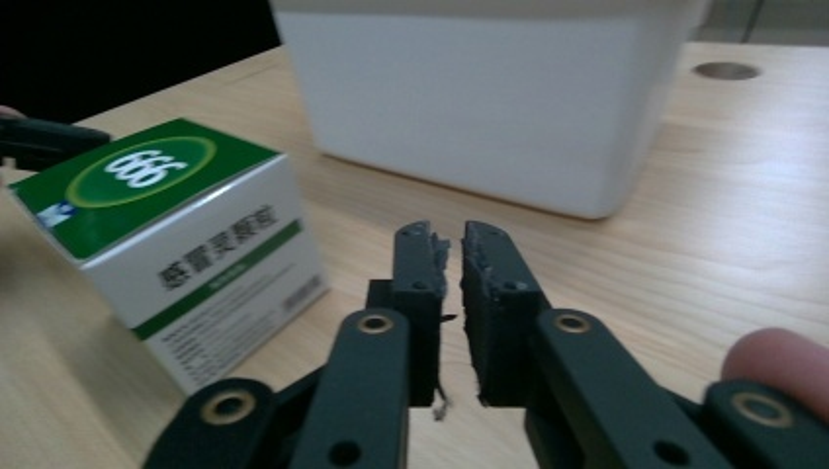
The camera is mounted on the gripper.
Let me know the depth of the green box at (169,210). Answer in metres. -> In camera coordinates, the green box at (169,210) has a depth of 0.134m.
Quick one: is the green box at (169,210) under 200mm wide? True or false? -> true
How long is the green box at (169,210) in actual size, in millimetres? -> In the real world, the longest dimension of the green box at (169,210) is about 104mm.
